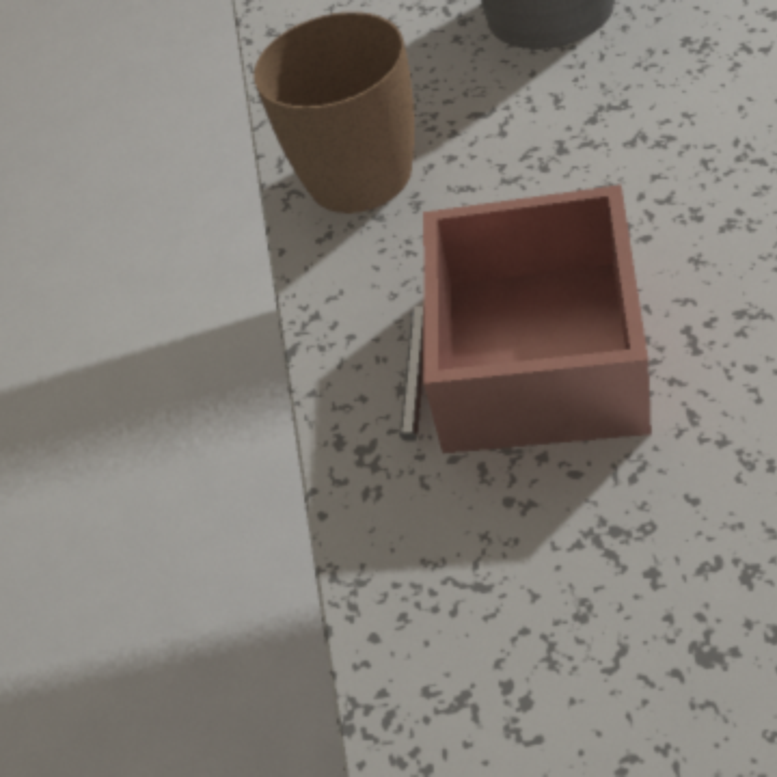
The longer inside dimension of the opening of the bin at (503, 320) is 9cm.
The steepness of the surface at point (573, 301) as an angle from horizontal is 0 degrees.
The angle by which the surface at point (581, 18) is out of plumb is 7 degrees.
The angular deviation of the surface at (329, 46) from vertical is 3 degrees.
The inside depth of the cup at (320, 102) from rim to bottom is 7cm.
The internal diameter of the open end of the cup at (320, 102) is 7cm.
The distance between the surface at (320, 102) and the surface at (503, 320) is 18cm.
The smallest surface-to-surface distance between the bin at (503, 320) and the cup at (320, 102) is 6cm.
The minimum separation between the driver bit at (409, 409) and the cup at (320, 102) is 8cm.
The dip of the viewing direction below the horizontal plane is 49 degrees.
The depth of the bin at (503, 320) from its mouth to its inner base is 4cm.
